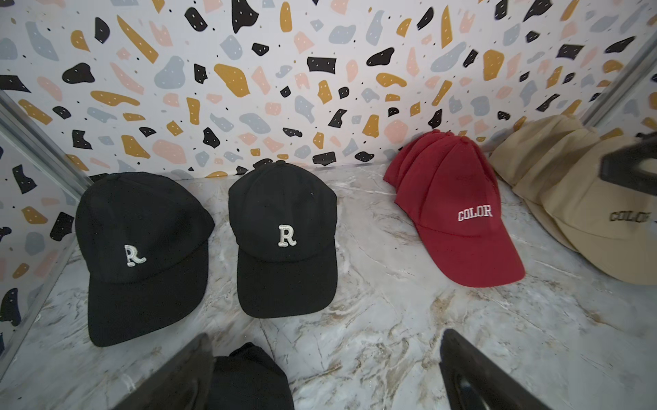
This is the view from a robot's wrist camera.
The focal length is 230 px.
If the camera pans right, will the red cap near <448, 192> drift toward the middle of the frame?
Answer:
yes
Scanning the image like a line of Arabic text, which would you come to first, the black cap near <144, 227> or the red cap near <448, 192>?
Answer:
the red cap
